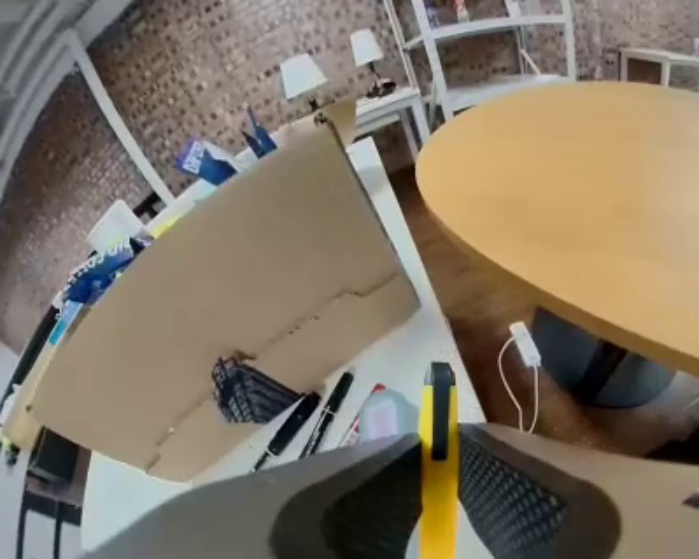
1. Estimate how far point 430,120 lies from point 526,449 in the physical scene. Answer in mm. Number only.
2141
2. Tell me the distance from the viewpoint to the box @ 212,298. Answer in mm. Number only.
126
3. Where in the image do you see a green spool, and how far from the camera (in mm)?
Not in frame.
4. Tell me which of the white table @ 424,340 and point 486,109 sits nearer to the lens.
white table @ 424,340
